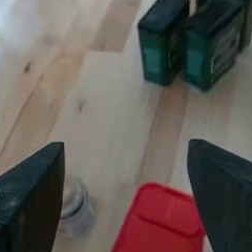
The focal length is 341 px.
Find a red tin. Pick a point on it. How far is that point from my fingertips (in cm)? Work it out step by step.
Where the fingertips would meet: at (122, 157), depth ≈ 11.0 cm
Red tin: at (157, 233), depth ≈ 20.4 cm
Forward = object depth − fingertip depth = 20.4 − 11.0 = 9.4 cm
Right of the fingertips ≈ 3.0 cm
Down from the fingertips ≈ 6.3 cm
Total distance = √(forward² + right² + down²) = √(9.4² + 3.0² + 6.3²) = 11.7 cm
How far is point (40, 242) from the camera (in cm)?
7.9
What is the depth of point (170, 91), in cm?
36.9
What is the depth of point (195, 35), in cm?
30.6
